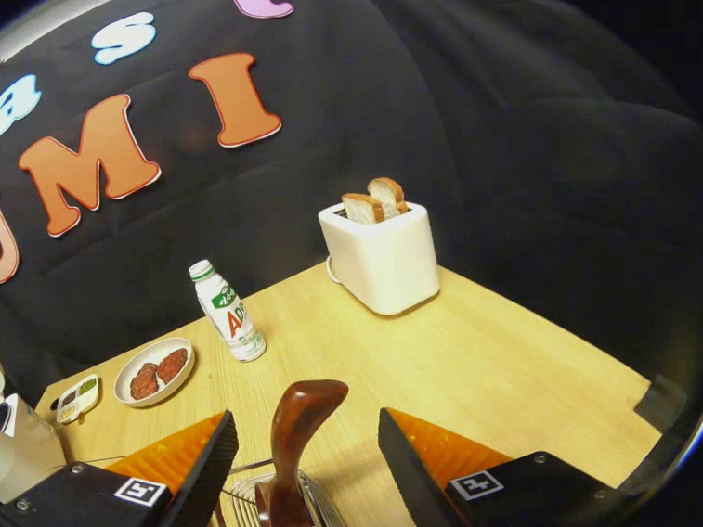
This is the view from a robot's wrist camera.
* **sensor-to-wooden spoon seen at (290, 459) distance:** 116 mm
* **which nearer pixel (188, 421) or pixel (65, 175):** pixel (188, 421)
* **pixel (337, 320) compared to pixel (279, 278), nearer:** pixel (337, 320)
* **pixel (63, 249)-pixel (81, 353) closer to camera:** pixel (63, 249)
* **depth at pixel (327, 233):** 528 mm
